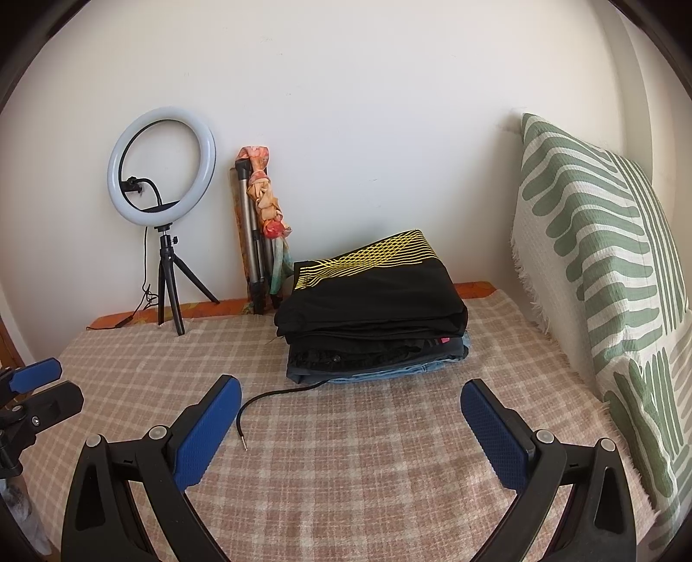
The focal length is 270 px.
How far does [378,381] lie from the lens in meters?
0.346

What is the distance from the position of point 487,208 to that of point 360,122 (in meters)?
0.327

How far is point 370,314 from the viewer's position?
12.07 inches

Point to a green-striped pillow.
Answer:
(606, 260)

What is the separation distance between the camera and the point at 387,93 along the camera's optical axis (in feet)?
1.264

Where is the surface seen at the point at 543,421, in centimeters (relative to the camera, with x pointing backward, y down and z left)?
(-24.4, 15.5, -24.7)

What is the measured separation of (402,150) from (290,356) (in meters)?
0.417

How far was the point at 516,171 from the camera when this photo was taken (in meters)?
0.462

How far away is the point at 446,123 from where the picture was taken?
1.367 feet

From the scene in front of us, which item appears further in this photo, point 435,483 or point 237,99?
point 237,99

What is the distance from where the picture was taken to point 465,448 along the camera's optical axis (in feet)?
0.790

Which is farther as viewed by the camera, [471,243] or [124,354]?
[471,243]

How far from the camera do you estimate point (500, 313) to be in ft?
1.500

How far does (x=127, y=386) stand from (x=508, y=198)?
2.804 feet

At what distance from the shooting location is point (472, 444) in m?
0.244

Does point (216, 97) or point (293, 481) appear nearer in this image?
point (293, 481)

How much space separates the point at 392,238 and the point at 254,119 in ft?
1.147

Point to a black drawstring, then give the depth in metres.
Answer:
[275,392], 0.332 metres

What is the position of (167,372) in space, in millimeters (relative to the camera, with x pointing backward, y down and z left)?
(-363, 124, 309)
